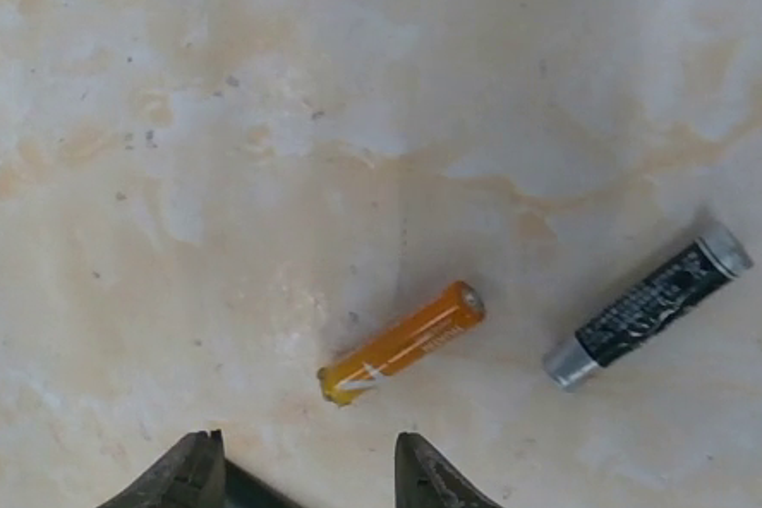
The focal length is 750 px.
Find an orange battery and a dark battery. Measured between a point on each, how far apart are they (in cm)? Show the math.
Orange battery: pixel (453, 313), depth ≈ 15.7 cm
Dark battery: pixel (659, 299), depth ≈ 13.8 cm
Offset in the image plane ≈ 3.5 cm
Depth offset = 15.7 - 13.8 = 1.9 cm
Distance = √(offset in the image plane² + depth offset²) = √(3.5² + 1.9²) = 4.0 cm
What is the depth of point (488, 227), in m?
0.155
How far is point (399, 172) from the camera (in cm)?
15.9
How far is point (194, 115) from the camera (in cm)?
17.6
